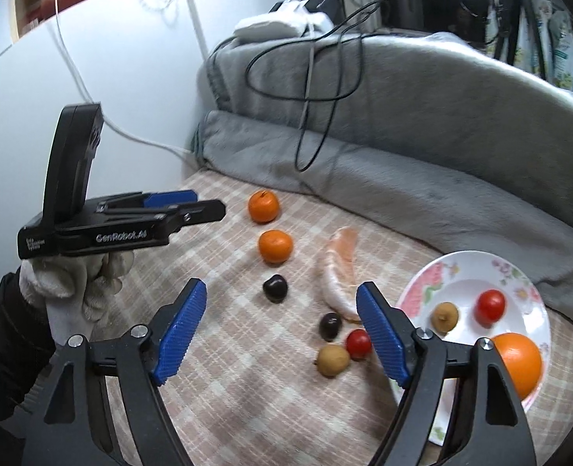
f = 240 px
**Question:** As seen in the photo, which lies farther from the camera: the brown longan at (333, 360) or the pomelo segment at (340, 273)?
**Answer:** I'd go with the pomelo segment.

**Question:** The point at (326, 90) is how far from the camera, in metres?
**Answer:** Estimated at 0.253 metres.

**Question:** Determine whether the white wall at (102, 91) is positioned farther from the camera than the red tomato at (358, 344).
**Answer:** yes

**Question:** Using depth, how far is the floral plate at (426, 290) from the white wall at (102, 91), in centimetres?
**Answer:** I'd say 47.7 centimetres.

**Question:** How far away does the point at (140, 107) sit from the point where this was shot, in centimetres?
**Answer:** It's roughly 30.0 centimetres from the lens.

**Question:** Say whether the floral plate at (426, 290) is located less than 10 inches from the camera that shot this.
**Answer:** yes

